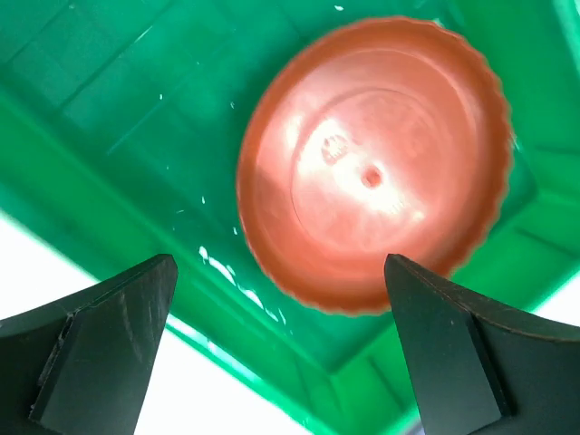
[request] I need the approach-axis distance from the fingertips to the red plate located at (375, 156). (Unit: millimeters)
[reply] 87 millimeters more.
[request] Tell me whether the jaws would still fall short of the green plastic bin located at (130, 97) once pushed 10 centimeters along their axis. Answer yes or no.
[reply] No
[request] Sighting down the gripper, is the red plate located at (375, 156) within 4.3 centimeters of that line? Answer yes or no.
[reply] No
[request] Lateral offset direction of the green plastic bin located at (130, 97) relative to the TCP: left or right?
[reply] Left.
